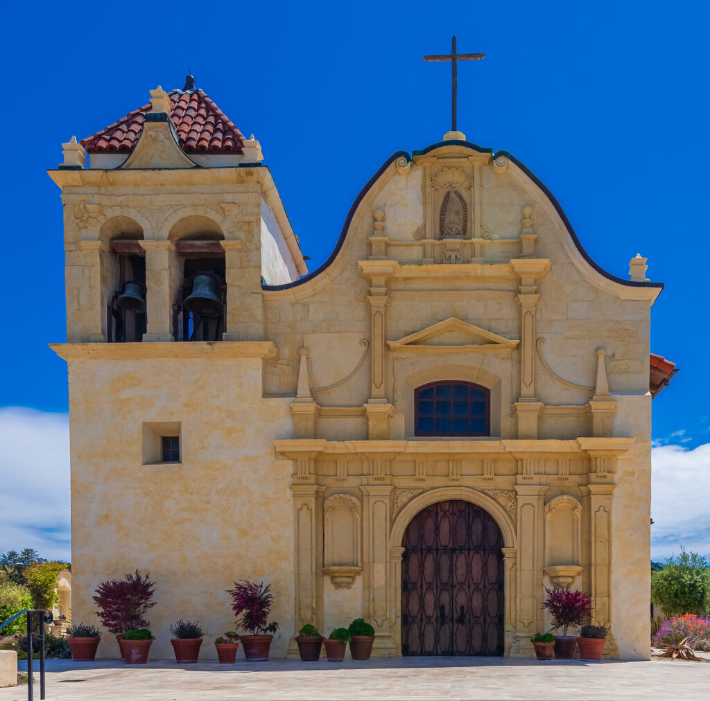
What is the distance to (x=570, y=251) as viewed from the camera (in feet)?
68.5

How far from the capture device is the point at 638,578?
1986cm

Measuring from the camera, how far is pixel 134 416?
67.6ft

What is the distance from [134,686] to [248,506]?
5685 mm

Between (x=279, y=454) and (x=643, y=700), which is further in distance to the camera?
(x=279, y=454)

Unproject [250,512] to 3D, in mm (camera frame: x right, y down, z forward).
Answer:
(-2039, 3177, 20219)

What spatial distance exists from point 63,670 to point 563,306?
11569mm

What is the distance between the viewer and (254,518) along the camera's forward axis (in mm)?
20203

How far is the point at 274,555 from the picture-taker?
790 inches

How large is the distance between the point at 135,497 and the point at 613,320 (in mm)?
10112

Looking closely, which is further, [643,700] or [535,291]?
[535,291]

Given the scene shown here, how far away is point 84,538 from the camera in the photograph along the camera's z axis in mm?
20375

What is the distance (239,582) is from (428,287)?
22.8ft

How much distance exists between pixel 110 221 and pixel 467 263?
24.0 feet

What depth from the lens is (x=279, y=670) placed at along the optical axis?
1731 centimetres

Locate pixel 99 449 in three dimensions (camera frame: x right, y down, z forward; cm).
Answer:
(-508, 198, 2058)

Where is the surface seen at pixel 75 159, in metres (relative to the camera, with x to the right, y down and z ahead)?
(-5.69, -3.90, 21.11)

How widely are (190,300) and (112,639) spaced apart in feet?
22.7

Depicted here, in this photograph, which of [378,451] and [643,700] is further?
[378,451]

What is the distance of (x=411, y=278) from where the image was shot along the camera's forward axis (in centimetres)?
2097

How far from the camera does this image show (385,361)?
20.8 m
